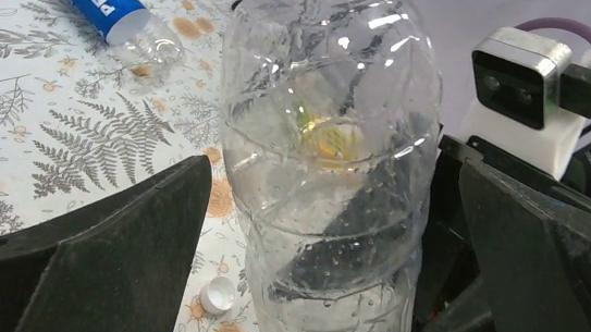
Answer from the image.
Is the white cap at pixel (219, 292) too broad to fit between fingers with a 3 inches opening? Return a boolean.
false
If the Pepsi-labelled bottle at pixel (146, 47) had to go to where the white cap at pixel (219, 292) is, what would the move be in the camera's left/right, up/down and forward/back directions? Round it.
4 inches to the right, 9 inches down, 3 inches back
